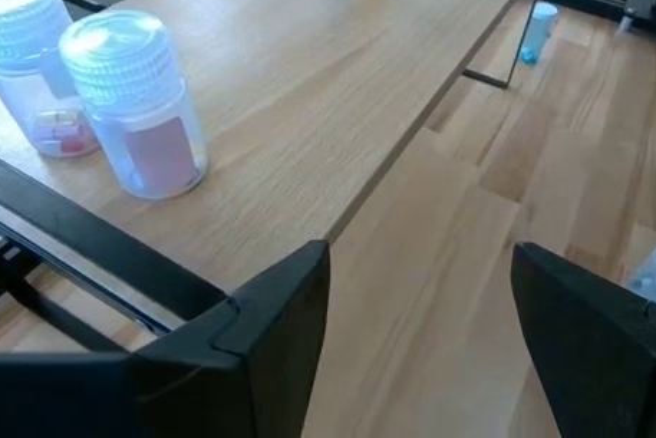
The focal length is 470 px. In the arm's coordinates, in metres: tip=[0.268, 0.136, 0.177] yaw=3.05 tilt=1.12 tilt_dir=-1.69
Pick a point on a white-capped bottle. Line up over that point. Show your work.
White-capped bottle: at (6, 9)
Where the gripper would land: below the picture
Error right in the picture: about -0.134 m
Error up in the picture: about 0.082 m
Picture right, in the arm's axes = (cos(yaw), sin(yaw)) = (cos(3.05), sin(3.05)) = (-0.996, 0.091)
Picture up, in the arm's axes = (-sin(yaw), cos(yaw)) = (-0.091, -0.996)
Move = error right * picture right + error up * picture up = -0.134 * (-0.996, 0.091) + 0.082 * (-0.091, -0.996) = (0.126, -0.094) m
New position = tip + move = (0.268, 0.136) + (0.126, -0.094) = (0.394, 0.042) m
Length of the move = sqrt(0.126^2 + (-0.094)^2) = 0.157 m
Already lined up (within 0.02 m)? 0.157 >= 0.02, so no
